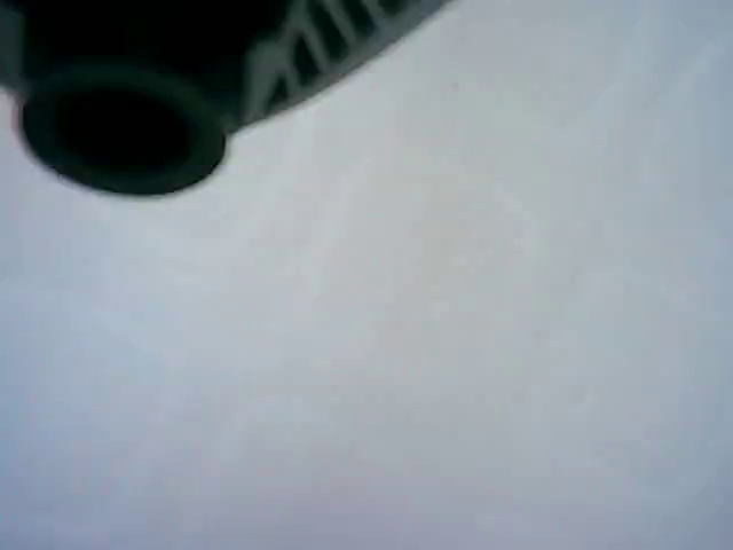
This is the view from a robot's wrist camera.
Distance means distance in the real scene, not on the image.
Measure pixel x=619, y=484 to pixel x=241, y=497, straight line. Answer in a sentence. A string stretched from pixel x=619, y=484 to pixel x=241, y=497 would measure 8.1 inches.
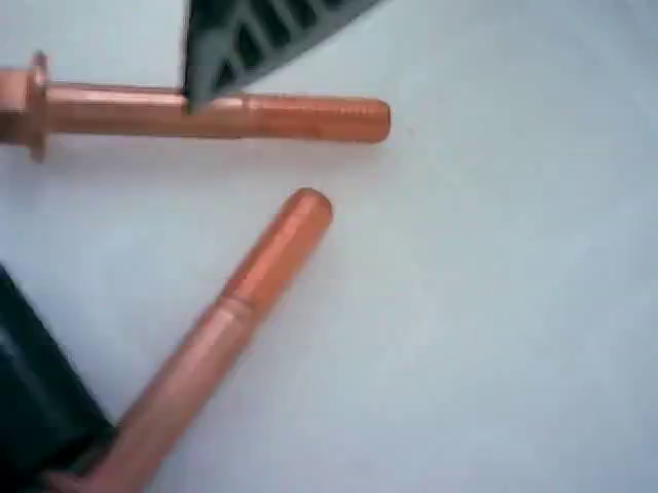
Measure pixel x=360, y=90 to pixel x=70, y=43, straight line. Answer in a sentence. A string stretched from pixel x=360, y=90 to pixel x=70, y=43 would measure 4.2 inches.
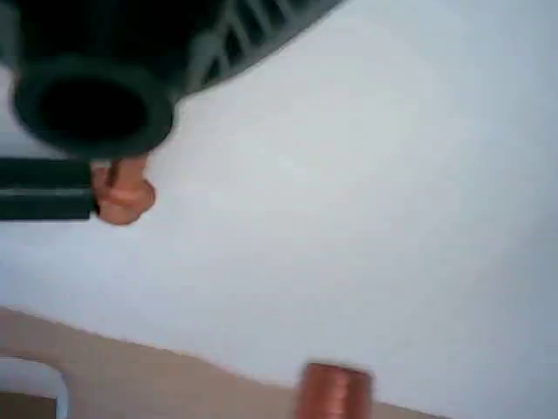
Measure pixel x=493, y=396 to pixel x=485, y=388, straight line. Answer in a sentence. A string stretched from pixel x=493, y=396 to pixel x=485, y=388 would measure 0.2 inches.
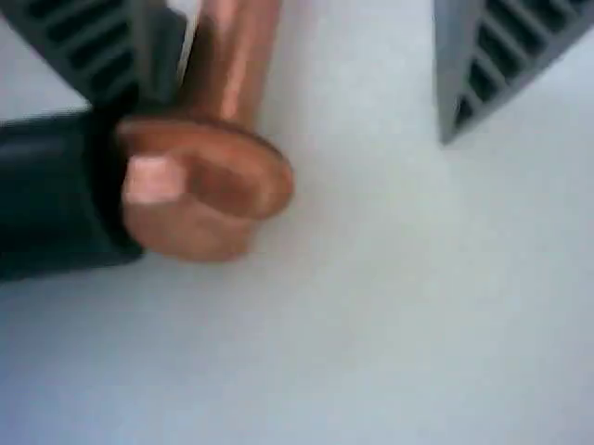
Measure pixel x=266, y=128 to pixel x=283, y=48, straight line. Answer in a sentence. A string stretched from pixel x=266, y=128 to pixel x=283, y=48 would measure 0.8 inches.
